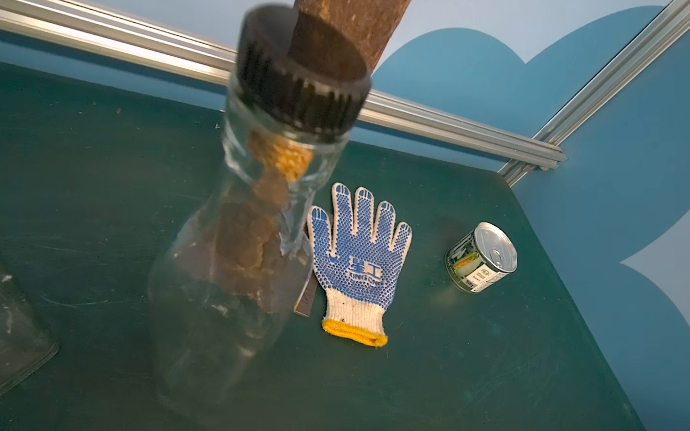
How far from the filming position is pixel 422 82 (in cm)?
50.5

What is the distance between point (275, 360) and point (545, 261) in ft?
1.725

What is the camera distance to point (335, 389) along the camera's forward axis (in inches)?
11.55

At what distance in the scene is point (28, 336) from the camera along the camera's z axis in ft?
0.720

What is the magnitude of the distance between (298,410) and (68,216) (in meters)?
0.255

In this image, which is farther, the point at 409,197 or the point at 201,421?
the point at 409,197

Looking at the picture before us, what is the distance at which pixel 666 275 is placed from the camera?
487mm

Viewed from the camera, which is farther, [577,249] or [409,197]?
[577,249]

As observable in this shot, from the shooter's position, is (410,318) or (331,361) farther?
(410,318)

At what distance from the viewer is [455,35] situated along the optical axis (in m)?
0.465

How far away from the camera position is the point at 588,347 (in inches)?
19.96

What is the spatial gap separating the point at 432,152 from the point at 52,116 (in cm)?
52.0

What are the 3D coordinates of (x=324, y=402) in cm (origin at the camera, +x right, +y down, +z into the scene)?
(-1.9, 16.2, 28.3)

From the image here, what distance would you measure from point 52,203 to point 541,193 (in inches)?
29.41

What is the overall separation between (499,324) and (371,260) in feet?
0.697

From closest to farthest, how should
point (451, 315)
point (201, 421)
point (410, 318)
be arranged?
point (201, 421)
point (410, 318)
point (451, 315)

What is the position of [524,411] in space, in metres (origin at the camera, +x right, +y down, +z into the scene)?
(0.221, 0.226, 0.376)

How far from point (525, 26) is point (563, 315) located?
0.411 metres

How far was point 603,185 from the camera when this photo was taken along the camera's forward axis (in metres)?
0.574

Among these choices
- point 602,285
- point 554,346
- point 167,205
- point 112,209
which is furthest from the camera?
point 602,285

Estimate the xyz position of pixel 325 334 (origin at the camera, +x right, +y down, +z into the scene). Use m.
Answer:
(-0.020, 0.115, 0.321)

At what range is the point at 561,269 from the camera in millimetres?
608

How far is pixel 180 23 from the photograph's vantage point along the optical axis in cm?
38.0
